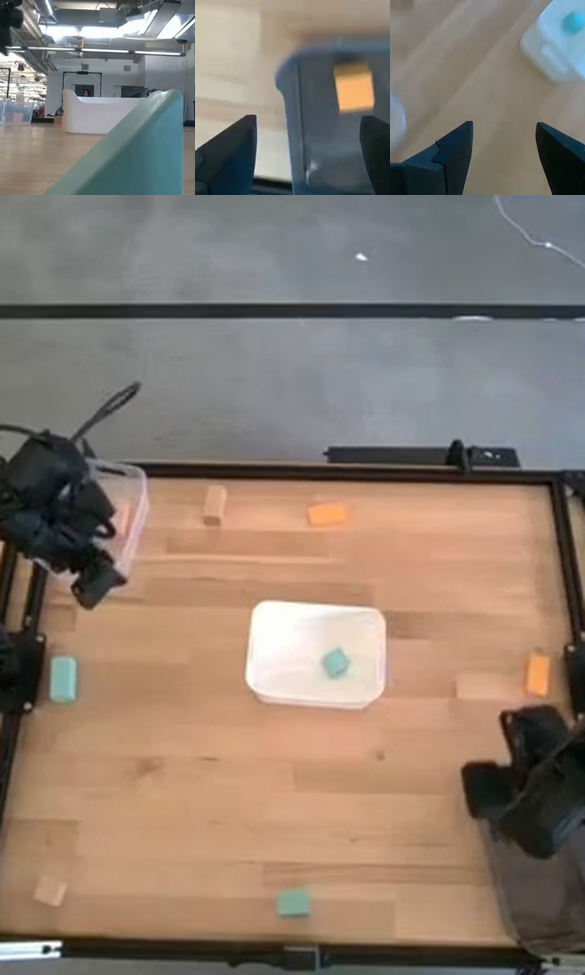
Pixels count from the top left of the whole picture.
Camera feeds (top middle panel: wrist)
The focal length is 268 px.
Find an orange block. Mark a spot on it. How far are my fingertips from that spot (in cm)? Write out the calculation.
Where the fingertips would meet: at (312, 125), depth ≈ 10.9 cm
Orange block: at (354, 88), depth ≈ 23.0 cm
Ahead = object depth − fingertip depth = 23.0 − 10.9 = 12.1 cm
Right of the fingertips ≈ 4.8 cm
Down from the fingertips ≈ -1.1 cm
Straight-line distance = √(ahead² + right² + down²) = √(12.1² + 4.8² + (-1.1)²) = 13.1 cm
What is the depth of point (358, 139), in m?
0.28
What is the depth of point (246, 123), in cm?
8.9
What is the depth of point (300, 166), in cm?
30.6
